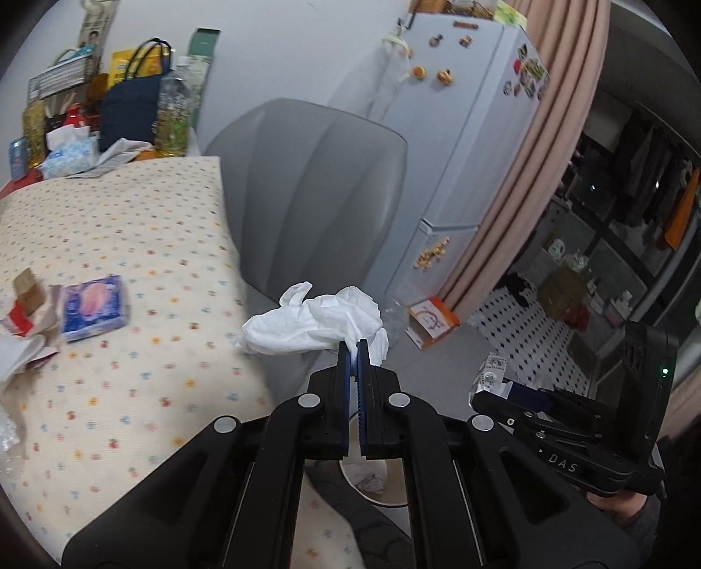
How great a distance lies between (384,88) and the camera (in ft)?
2.943

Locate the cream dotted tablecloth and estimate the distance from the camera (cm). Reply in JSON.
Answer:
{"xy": [131, 350], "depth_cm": 15.9}

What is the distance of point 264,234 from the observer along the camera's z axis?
0.599 m

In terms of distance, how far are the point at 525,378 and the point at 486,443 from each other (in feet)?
5.589

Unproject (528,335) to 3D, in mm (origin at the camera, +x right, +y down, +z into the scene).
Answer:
(1325, 409, 1655)

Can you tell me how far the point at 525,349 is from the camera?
4.973ft

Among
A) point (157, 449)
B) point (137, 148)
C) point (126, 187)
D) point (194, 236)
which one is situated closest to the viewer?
point (157, 449)

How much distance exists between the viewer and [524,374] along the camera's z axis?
132.8 centimetres

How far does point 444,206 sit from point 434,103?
1.271 feet

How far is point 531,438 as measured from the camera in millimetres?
115

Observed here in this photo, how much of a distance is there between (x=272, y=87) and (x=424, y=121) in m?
0.582

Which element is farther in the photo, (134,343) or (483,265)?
(483,265)

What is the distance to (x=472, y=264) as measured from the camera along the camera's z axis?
127.1cm

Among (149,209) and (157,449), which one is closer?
(157,449)

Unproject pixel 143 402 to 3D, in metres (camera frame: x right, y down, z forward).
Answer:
(-0.149, 0.088, 0.136)

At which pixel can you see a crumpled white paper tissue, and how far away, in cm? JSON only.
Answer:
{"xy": [313, 322], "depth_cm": 13.6}

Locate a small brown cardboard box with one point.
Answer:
[28,285]

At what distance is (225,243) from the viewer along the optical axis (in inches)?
12.12

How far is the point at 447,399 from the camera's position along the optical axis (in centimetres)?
107.8

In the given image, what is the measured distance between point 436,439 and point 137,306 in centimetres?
25.5
